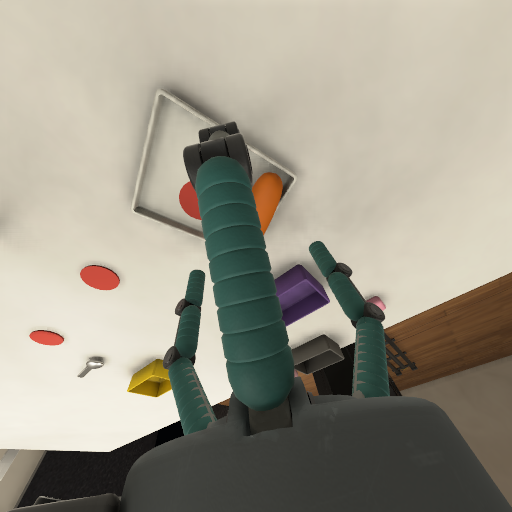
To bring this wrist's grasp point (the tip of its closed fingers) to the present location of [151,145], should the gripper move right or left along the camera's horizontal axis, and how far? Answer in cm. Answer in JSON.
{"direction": "left", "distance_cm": 7.6}

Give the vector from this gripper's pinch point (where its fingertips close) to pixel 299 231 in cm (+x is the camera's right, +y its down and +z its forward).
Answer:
(5.6, -0.6, 4.6)

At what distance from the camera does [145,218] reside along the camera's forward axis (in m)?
0.193

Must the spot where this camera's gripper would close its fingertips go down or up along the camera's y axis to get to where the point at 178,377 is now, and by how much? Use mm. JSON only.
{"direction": "down", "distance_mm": 97}

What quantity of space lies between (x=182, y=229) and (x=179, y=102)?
0.331ft

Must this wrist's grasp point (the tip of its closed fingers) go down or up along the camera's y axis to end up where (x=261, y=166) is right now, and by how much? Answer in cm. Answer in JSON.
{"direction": "up", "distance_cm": 5.7}

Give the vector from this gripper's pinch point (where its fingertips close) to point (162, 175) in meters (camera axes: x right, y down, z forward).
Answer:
(-0.074, -0.048, -0.007)

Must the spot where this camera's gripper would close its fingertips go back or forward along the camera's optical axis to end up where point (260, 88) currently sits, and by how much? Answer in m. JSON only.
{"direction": "back", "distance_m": 0.034}

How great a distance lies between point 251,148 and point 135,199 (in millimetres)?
109

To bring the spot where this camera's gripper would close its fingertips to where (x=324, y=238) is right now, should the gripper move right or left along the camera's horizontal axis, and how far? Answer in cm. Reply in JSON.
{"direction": "right", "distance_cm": 8.8}

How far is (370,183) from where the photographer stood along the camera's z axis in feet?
0.635

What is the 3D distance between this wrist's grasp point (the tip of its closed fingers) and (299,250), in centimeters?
8.8

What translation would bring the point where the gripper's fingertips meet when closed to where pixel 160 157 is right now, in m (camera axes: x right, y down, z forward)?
(-0.072, -0.059, -0.016)

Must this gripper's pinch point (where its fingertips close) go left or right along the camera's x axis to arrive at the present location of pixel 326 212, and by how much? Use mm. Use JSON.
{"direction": "right", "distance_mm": 83}

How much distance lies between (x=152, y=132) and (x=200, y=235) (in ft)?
0.304

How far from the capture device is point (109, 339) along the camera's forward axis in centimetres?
31.0

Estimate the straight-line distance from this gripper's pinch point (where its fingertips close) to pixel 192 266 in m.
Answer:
0.100

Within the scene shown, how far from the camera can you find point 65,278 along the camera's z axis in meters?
0.228

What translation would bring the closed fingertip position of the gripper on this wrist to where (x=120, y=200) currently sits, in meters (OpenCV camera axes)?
(-0.120, -0.030, 0.005)

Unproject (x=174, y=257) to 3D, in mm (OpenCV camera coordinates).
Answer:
(-95, 2, 225)
